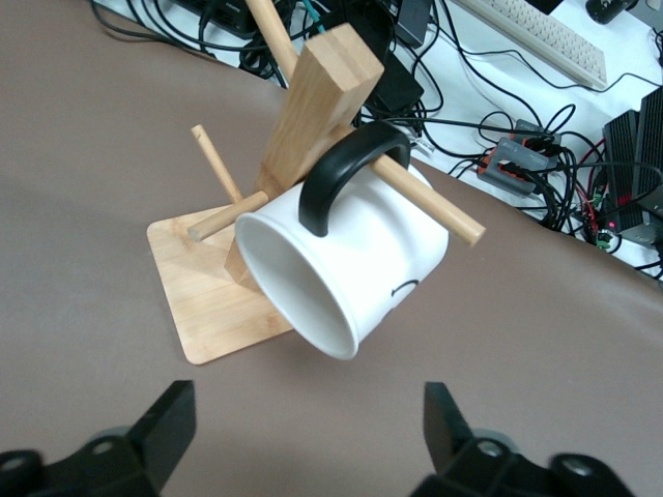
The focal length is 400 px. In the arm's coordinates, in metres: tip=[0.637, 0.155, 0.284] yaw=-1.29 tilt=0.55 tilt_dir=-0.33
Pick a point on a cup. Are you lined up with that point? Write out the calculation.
Cup: at (339, 247)
Spot straight below the gripper: (235, 404)
Gap right in the picture ≈ 0.012 m
Gap up in the picture ≈ 0.068 m
Picture right, in the arm's axes = (cos(yaw), sin(yaw)) = (cos(-1.29), sin(-1.29)) = (0.277, -0.961)
Picture up, in the arm's axes = (-sin(yaw), cos(yaw)) = (0.961, 0.277)
Move = gap right * picture right + gap up * picture up = 0.012 * (0.277, -0.961) + 0.068 * (0.961, 0.277) = (0.069, 0.007) m
New position = tip + move = (0.637, 0.155) + (0.069, 0.007) = (0.706, 0.162) m
Distance to move = sqrt(0.069^2 + 0.007^2) = 0.069 m
Lined up (within 0.02 m)? 0.069 >= 0.02, so no
